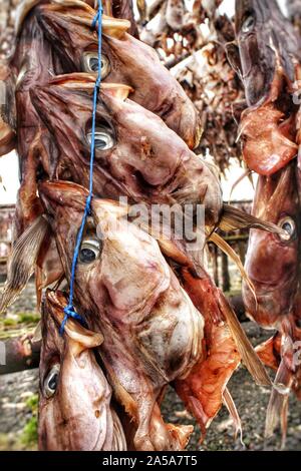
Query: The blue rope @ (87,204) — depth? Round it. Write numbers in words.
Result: Eighty-six centimetres
